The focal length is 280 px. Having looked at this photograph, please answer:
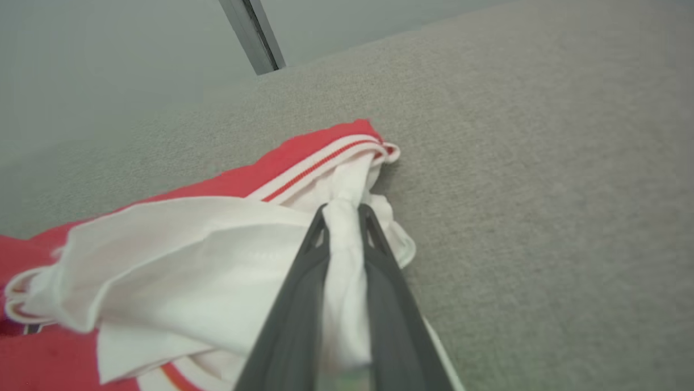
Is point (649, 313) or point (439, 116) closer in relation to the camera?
point (649, 313)

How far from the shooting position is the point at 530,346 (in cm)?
8.6

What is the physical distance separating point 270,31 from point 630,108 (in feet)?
1.817

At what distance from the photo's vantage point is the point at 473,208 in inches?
4.73

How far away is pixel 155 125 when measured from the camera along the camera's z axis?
10.33 inches

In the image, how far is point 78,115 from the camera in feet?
1.936

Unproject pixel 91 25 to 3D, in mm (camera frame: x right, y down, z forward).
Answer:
(-457, -304, 471)

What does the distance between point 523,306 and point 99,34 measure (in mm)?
722

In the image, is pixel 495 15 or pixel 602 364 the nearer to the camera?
pixel 602 364

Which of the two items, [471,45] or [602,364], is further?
[471,45]

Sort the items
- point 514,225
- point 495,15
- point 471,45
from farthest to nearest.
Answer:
point 495,15 > point 471,45 > point 514,225

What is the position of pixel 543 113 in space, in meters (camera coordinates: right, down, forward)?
(0.106, -0.044, 0.147)

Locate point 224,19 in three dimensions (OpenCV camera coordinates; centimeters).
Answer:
(-22.0, -31.7, 49.1)

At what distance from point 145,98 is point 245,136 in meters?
0.546

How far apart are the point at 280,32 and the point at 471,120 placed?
1.637 feet

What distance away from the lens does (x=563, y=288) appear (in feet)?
0.307

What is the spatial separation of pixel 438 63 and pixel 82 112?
2.488 ft

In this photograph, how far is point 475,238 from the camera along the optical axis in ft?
0.365

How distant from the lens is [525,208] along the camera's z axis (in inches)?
4.51

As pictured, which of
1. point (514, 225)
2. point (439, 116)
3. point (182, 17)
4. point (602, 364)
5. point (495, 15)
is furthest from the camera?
point (182, 17)

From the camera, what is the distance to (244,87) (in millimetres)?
273

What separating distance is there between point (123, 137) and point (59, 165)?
7.1 cm

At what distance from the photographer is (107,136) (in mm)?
276
